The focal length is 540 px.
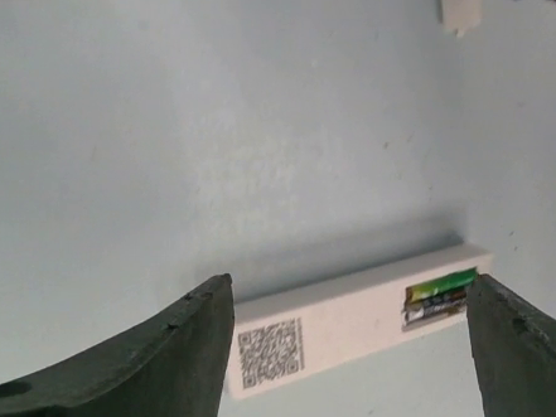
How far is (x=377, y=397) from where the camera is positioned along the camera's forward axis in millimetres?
288

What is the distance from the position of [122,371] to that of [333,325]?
163 mm

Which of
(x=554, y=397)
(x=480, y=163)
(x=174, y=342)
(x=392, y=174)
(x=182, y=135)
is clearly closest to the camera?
(x=554, y=397)

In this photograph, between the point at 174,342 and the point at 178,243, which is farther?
the point at 178,243

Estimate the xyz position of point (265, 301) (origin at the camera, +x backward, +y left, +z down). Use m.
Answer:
(-0.241, 0.005, 0.041)

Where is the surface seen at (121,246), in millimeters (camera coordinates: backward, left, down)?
(-220, 59, 15)

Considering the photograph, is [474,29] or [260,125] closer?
[260,125]

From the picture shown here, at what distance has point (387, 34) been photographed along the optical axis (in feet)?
0.809

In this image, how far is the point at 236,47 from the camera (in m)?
0.222

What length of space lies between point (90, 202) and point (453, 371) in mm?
219

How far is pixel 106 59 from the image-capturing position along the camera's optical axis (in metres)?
0.206

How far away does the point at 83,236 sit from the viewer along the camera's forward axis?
0.214m

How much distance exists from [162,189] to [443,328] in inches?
6.85

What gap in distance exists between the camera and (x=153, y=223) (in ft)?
0.733

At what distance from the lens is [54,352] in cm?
21.9

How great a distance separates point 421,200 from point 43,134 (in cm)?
17.1

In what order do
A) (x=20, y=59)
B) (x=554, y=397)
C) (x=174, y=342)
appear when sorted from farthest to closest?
(x=20, y=59) → (x=174, y=342) → (x=554, y=397)

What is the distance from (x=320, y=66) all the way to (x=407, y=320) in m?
0.127

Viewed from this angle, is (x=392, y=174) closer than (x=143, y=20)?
No

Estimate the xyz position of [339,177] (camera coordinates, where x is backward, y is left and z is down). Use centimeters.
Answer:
(-25.2, -2.9, -1.5)

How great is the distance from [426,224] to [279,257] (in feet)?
0.274

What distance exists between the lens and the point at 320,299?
0.780 feet

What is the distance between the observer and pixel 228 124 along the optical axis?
0.227 meters
